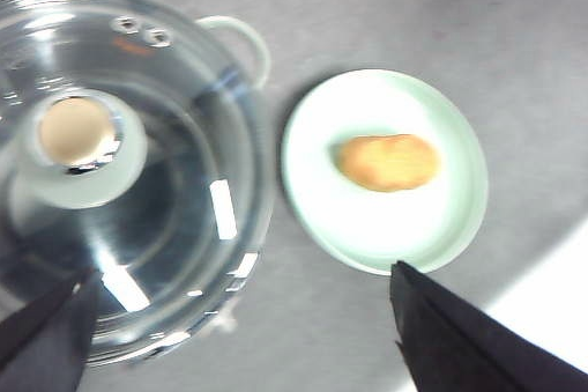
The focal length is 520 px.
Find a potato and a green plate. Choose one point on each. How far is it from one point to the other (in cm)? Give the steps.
Potato: at (388, 163), depth ≈ 46.9 cm
Green plate: at (421, 227), depth ≈ 51.3 cm
Offset in the image plane ≈ 7.6 cm
Depth offset = 51.3 - 46.9 = 4.4 cm
Total distance = √(offset in the image plane² + depth offset²) = √(7.6² + 4.4²) = 8.8 cm
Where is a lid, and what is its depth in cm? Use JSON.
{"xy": [72, 128], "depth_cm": 27.9}
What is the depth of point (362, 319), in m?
0.479
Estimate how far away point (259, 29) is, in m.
0.548
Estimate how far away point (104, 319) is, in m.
0.384
